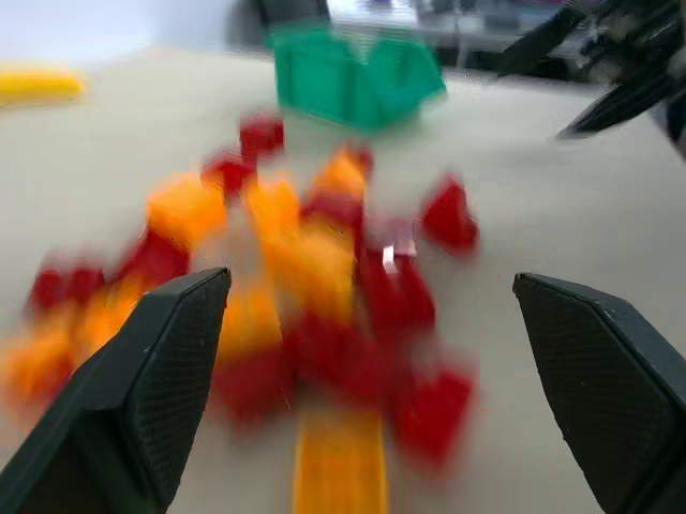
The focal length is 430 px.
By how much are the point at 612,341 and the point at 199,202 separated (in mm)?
251

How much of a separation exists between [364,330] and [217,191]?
5.75 inches

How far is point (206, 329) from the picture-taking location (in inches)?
3.39

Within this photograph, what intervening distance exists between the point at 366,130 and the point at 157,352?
433mm

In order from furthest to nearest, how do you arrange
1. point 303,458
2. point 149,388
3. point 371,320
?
point 371,320 > point 303,458 > point 149,388

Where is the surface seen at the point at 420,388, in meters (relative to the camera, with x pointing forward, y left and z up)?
(0.175, -0.032, -0.054)

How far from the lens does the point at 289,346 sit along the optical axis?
19.1 cm

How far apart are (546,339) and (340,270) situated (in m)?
0.14

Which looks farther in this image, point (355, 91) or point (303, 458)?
point (355, 91)

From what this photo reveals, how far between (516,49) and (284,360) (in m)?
0.33

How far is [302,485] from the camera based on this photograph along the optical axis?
0.15m

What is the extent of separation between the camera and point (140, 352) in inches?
2.48

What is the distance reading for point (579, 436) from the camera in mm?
76

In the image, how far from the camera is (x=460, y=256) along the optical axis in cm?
27.4

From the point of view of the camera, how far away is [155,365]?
6.3 centimetres

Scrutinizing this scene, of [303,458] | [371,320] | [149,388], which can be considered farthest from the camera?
[371,320]

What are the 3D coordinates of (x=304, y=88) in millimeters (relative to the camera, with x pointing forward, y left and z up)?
(501, 45, 203)

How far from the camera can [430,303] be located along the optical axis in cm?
22.0

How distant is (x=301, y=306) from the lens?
227 mm

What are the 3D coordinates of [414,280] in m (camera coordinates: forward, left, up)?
(0.224, -0.038, -0.012)

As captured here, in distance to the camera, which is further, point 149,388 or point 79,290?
point 79,290

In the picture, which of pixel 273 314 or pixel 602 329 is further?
pixel 273 314

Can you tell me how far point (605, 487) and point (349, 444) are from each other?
4.22 inches
